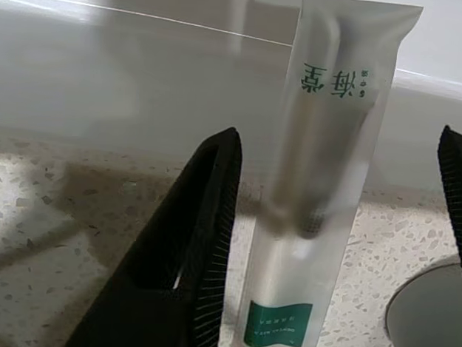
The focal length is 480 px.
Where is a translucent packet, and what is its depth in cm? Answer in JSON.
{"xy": [352, 32], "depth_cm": 14.7}
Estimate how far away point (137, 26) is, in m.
0.264
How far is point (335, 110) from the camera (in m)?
0.158
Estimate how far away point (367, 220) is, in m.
0.205
